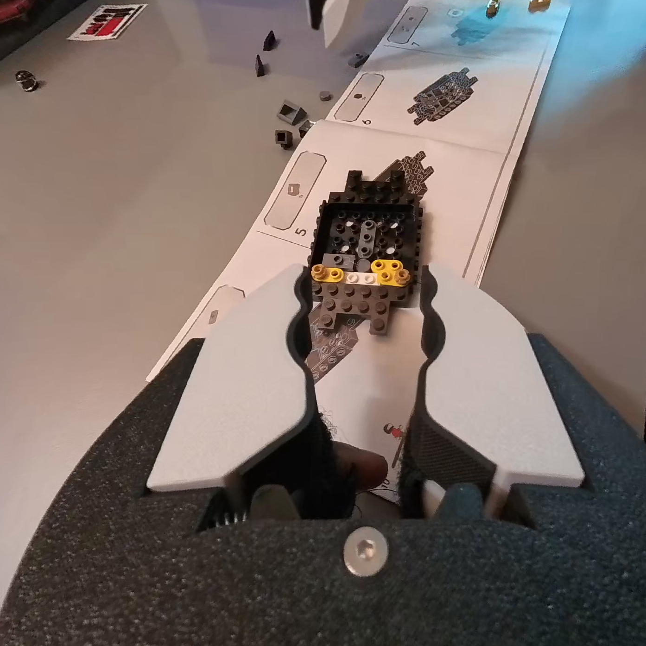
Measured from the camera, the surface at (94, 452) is 7.5 centimeters away.
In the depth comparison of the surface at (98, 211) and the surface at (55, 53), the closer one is the surface at (98, 211).
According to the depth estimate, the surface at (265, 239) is 21.0 centimeters from the camera.
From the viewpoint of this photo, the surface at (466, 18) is 26.5 centimeters away.
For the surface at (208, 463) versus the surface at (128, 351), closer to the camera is the surface at (208, 463).
